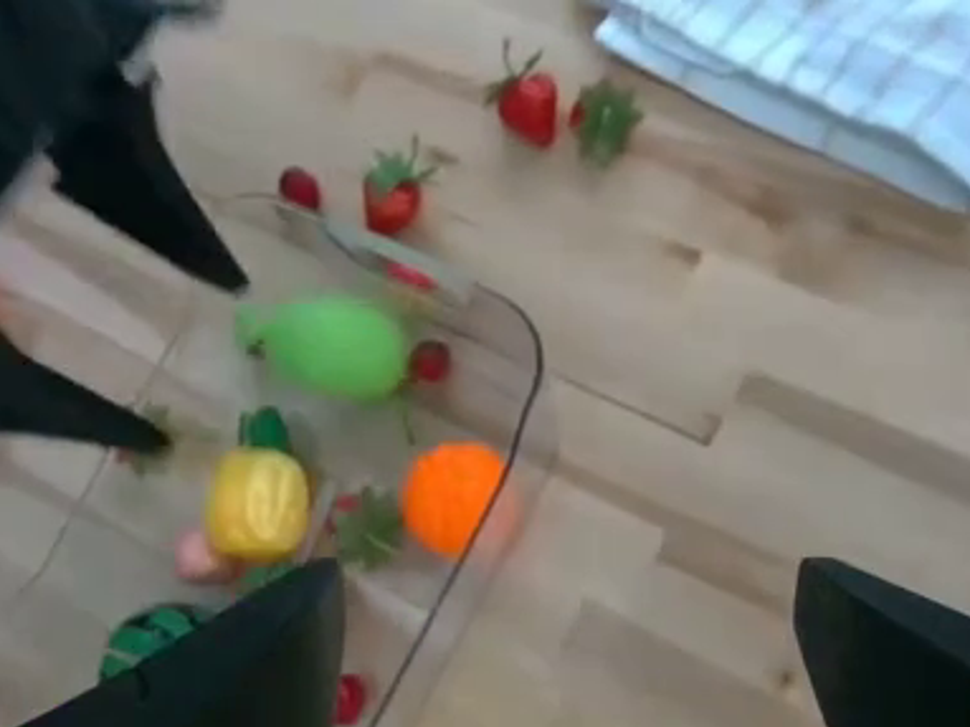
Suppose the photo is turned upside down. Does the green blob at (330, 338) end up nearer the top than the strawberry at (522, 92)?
yes
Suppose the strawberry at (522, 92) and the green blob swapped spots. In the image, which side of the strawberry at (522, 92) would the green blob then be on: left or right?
right
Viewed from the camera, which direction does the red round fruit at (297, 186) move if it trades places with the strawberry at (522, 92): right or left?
right
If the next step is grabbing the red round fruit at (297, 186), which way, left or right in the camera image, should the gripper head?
left
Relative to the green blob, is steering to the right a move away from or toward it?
away from
